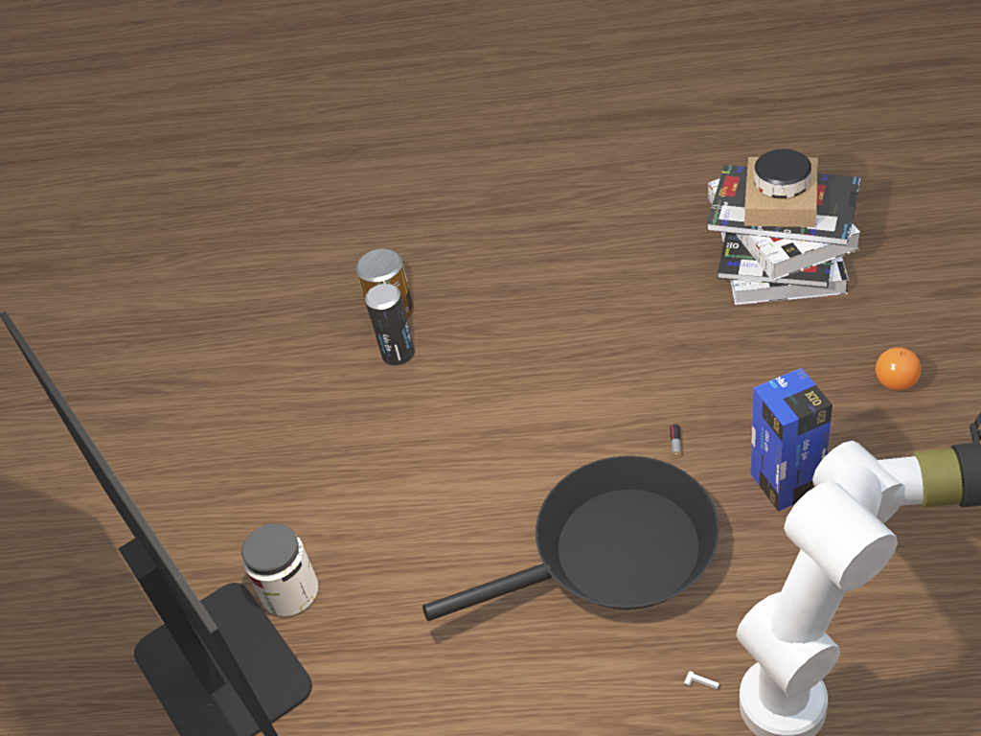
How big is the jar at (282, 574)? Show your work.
Physical size ≈ 12.6 cm
Opposite edges: (259, 527), (300, 610)
Size in pixels = √((300 − 259)² + (610 − 527)²) = 93 px
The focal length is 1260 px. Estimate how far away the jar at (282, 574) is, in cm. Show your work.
Depth = focal length × physical size ÷ size in pixels = 1260 × 12.6 ÷ 93 = 170.7 cm
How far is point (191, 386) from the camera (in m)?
1.989
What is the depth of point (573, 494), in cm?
172.1
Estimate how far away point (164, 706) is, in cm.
159.9
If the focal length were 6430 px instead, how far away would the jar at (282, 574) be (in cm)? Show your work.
Depth = focal length × physical size ÷ size in pixels = 6430 × 12.6 ÷ 93 = 871.2 cm
